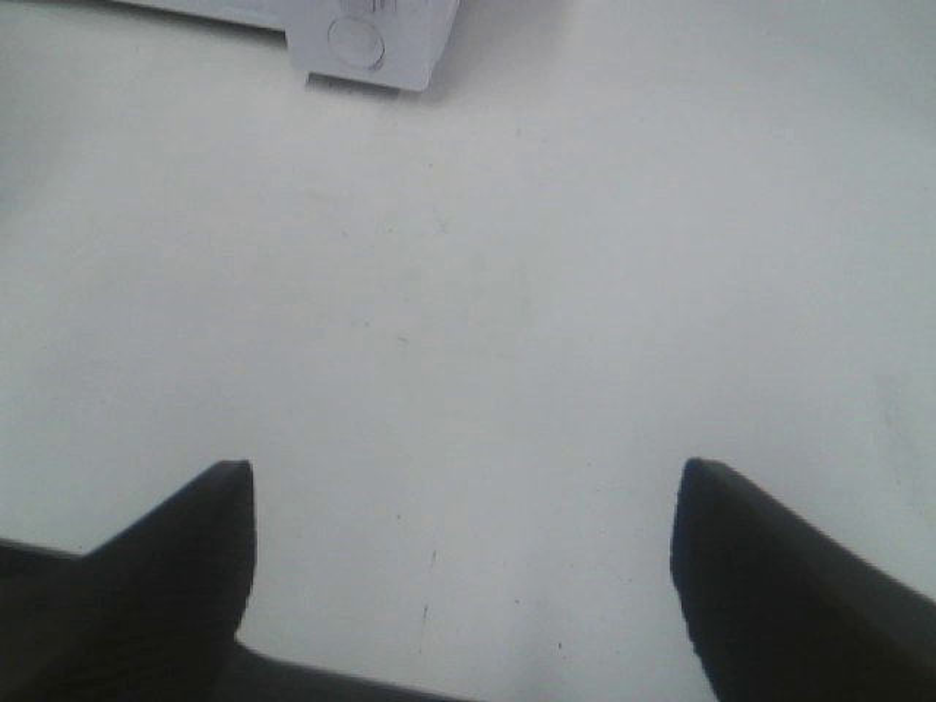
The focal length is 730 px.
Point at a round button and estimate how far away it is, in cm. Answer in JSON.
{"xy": [356, 40], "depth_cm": 45.9}
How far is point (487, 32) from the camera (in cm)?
54.7
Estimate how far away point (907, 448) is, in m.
0.385
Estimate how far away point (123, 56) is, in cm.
50.9
